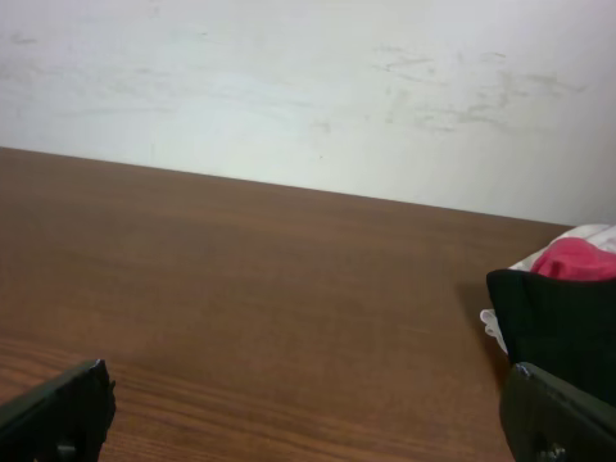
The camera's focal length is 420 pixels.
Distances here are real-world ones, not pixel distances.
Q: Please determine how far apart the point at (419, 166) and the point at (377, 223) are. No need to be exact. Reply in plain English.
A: In the real scene, the point at (419, 166) and the point at (377, 223) are separated by 12 cm, point to point.
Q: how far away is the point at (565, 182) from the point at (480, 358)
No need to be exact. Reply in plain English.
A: Measured in 3D, the distance from the point at (480, 358) to the point at (565, 182) is 37 cm.
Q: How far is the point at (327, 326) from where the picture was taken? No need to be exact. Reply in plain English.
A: The estimated depth of the point at (327, 326) from the camera is 37 cm.
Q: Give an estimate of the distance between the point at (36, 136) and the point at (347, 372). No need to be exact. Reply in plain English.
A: As the crow flies, the point at (36, 136) to the point at (347, 372) is 66 cm.
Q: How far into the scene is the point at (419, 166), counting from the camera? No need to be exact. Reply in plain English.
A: In camera coordinates, the point at (419, 166) has a depth of 61 cm.
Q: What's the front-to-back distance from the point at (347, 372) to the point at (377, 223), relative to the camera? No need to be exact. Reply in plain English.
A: Measured from the camera, the point at (377, 223) sits behind the point at (347, 372) by 23 cm.
